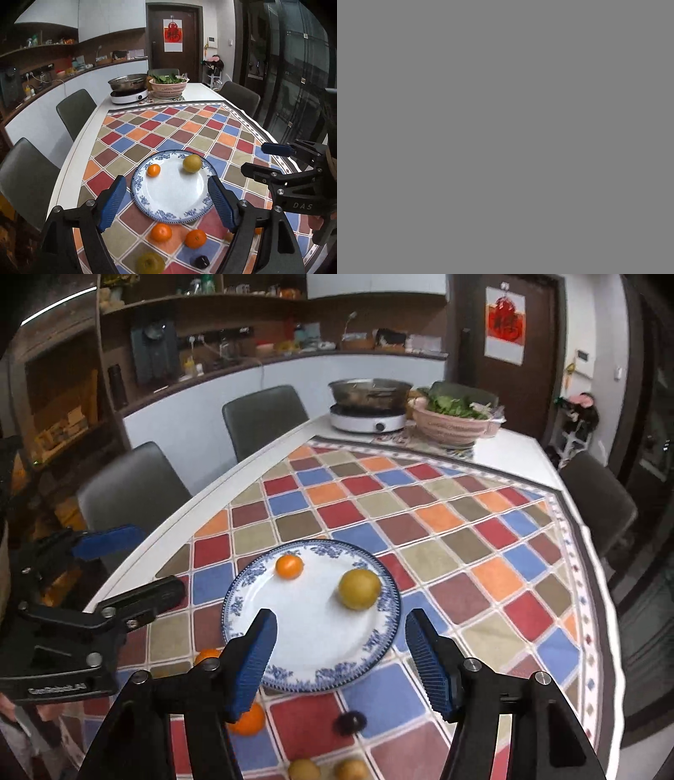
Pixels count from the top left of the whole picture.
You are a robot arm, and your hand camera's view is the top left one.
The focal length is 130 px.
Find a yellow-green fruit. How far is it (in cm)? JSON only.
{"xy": [191, 163], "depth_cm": 31.2}
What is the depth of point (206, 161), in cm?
34.9
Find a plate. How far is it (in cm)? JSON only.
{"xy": [169, 202], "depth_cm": 27.2}
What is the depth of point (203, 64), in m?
1.875
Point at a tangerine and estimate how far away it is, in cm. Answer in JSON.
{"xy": [154, 170], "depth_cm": 31.8}
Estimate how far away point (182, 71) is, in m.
2.145
